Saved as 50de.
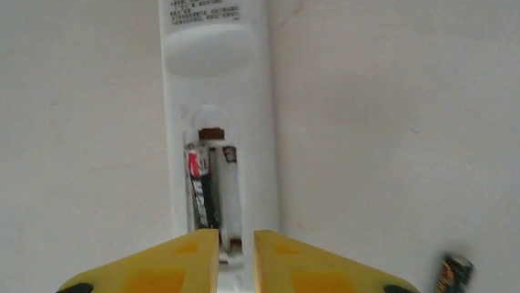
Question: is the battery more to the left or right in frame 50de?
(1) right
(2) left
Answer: 1

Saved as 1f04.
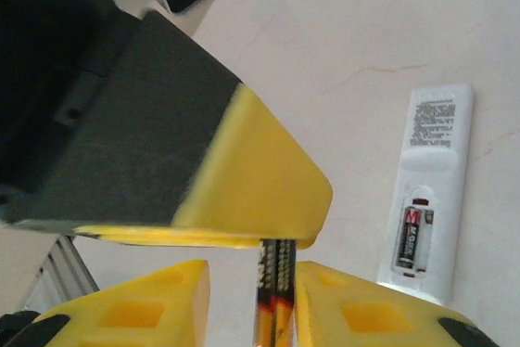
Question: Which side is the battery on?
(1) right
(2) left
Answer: 1

